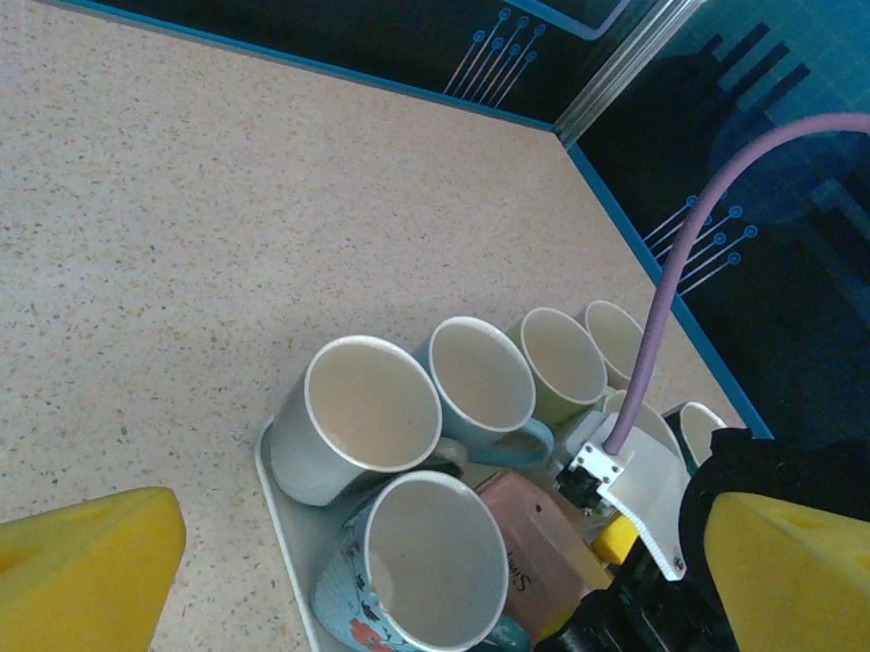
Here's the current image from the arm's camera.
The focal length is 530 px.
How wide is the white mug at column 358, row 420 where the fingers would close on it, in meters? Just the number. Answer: 0.098
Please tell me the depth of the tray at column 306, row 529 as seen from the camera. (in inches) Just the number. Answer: 12.9
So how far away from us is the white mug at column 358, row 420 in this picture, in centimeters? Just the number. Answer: 31.7
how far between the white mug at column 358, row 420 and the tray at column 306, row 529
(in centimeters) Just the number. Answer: 7.8
